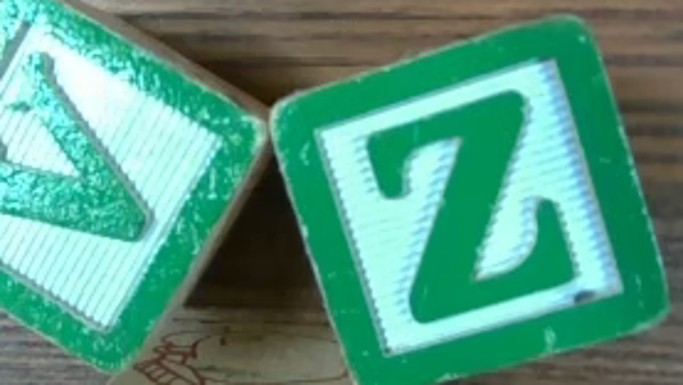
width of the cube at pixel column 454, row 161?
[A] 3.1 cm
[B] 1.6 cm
[A]

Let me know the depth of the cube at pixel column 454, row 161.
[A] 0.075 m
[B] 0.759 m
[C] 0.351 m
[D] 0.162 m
[A]

